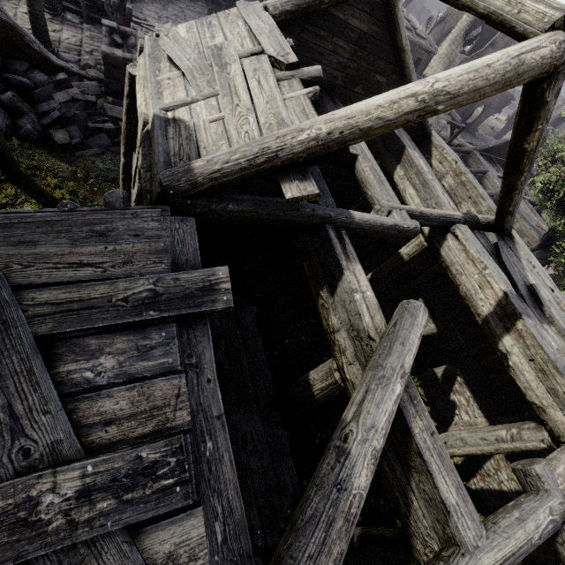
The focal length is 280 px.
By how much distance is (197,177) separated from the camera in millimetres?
3467

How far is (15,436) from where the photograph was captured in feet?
6.57

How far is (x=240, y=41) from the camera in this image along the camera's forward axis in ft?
17.0

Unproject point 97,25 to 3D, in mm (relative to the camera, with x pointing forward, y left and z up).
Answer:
(14859, 9728, 13536)

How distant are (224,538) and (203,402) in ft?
3.21

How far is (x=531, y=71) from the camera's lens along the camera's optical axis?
3443mm

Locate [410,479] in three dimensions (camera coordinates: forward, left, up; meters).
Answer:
(3.31, -1.51, -2.31)

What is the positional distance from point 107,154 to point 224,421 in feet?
39.3

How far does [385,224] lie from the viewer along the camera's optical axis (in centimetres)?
536

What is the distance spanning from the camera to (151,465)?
2.10 metres

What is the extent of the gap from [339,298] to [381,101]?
2.62 m

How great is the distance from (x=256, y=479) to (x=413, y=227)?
5634 mm

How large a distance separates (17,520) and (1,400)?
80 centimetres

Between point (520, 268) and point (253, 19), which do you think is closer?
point (253, 19)

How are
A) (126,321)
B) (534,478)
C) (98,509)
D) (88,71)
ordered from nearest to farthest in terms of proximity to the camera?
(98,509) → (126,321) → (534,478) → (88,71)

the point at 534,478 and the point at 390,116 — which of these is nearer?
the point at 390,116

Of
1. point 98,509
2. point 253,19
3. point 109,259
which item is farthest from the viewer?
point 253,19

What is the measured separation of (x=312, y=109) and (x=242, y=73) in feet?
4.23

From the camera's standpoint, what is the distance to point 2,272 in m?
2.54

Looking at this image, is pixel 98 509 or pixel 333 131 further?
pixel 333 131

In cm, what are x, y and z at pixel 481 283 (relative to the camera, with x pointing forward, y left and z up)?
(625, -440, -3)

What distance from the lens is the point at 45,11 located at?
13703 millimetres

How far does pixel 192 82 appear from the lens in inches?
186
